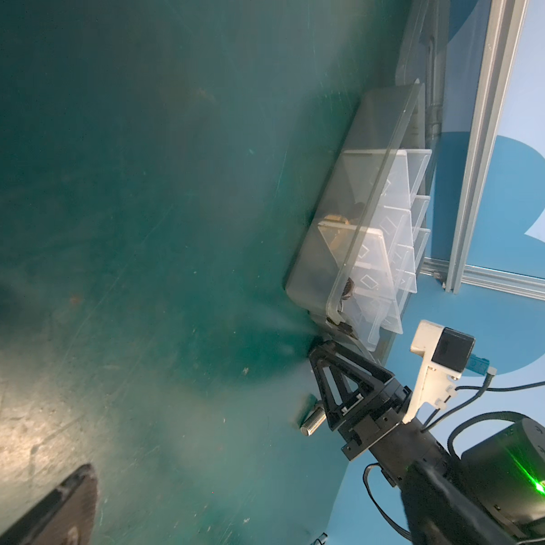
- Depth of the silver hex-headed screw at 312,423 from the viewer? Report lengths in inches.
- ~14.7 inches
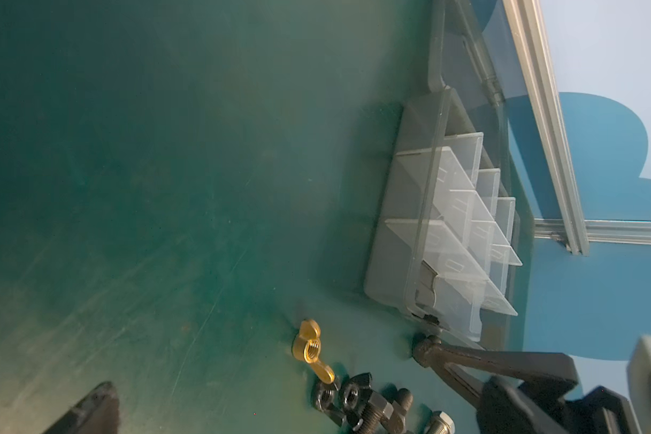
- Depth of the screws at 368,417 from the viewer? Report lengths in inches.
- ~11.3 inches
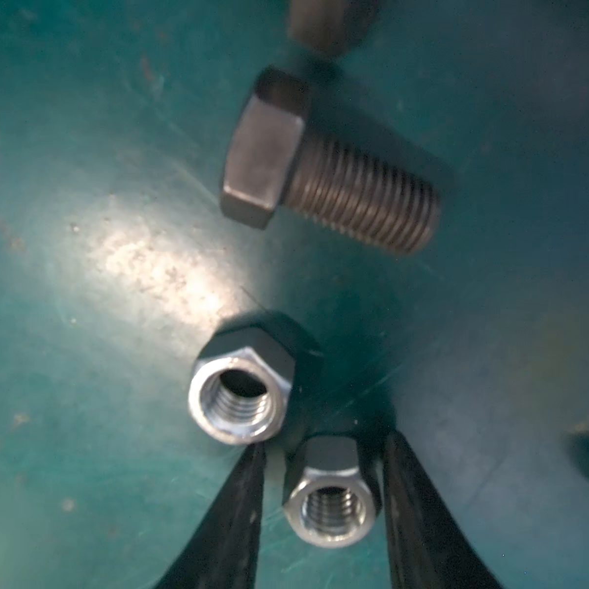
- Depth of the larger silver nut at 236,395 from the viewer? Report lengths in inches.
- ~3.5 inches
